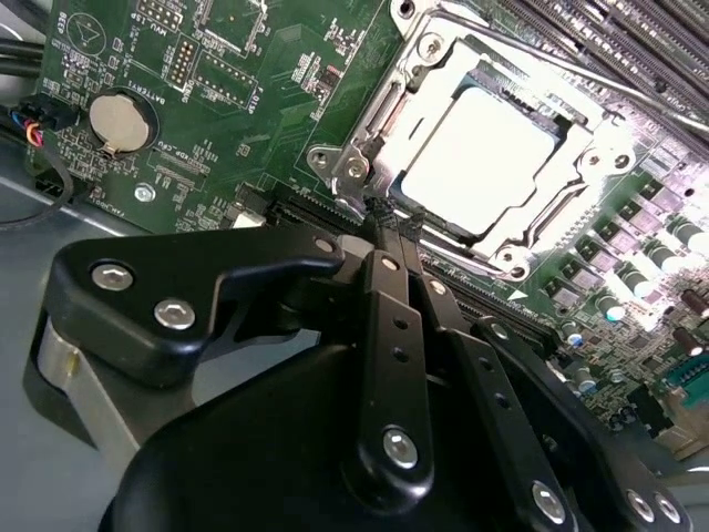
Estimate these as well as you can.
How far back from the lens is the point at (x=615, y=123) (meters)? Roughly 0.146 m from the viewpoint.
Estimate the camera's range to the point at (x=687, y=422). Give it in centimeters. About 20.5 cm.
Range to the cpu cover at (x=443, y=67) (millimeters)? About 137 mm from the camera.
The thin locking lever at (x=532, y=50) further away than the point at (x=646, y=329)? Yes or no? no
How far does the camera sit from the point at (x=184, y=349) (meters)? Roughly 0.068 m.
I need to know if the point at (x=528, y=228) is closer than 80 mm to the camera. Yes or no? no
